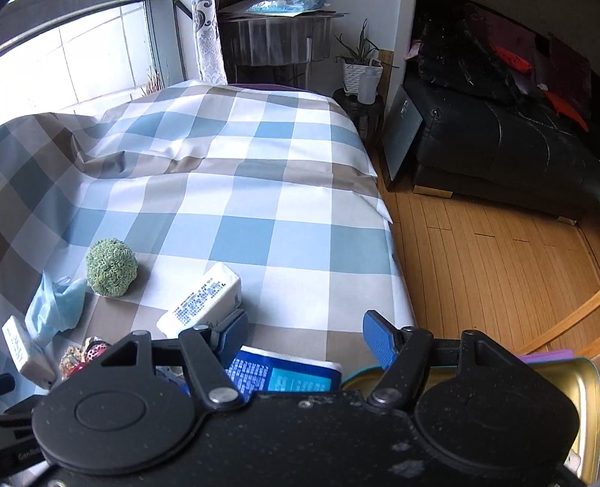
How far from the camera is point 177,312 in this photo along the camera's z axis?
0.188 meters

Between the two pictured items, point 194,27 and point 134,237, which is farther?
point 194,27

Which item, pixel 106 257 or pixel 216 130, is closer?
pixel 106 257

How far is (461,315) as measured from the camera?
664 millimetres

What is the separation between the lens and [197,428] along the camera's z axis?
0.044 meters

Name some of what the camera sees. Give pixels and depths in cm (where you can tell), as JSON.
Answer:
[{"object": "tin", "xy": [578, 390]}, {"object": "bed", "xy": [263, 180], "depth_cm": 34.8}]

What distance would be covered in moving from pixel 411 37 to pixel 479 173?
55.7 centimetres

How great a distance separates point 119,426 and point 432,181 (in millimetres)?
1002

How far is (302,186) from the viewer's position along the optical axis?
1.140 ft

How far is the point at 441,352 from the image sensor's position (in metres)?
0.082

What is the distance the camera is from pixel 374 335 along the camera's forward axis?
0.108 meters

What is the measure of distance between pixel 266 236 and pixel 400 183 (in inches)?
31.70

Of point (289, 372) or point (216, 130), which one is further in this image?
point (216, 130)

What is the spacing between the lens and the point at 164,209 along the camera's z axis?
0.322 metres

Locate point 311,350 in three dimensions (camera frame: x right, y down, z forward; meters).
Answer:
(0.003, 0.087, 0.226)

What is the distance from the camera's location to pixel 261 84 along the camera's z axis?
2.057 ft

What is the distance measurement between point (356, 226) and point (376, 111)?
0.757 metres

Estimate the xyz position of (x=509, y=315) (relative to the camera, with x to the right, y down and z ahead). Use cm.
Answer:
(59.6, 20.2, 65.3)
